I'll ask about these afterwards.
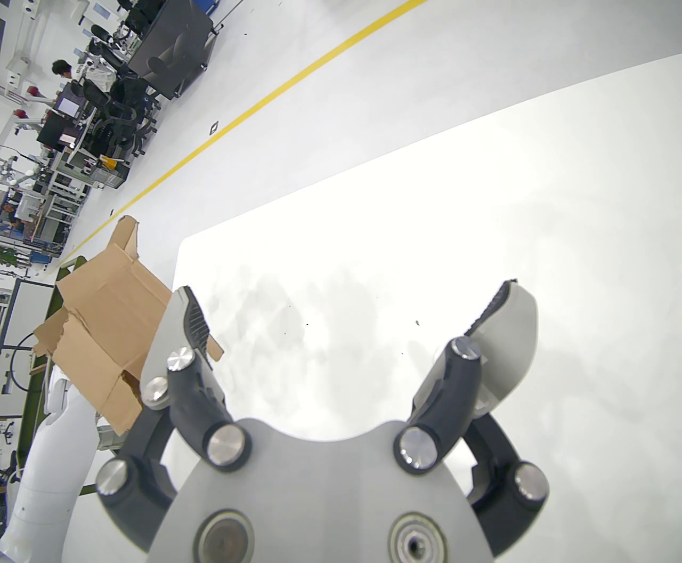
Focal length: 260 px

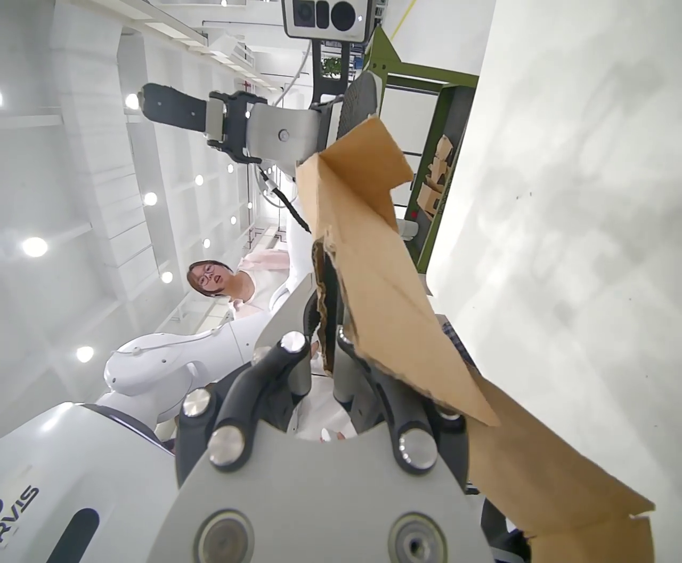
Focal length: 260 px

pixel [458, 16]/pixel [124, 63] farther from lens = pixel [124, 63]
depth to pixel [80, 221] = 3368 mm
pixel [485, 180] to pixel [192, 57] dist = 6398 mm
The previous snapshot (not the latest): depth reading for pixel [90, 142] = 2601 mm
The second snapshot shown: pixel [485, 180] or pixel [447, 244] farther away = pixel [447, 244]
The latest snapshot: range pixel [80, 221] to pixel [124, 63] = 2554 mm
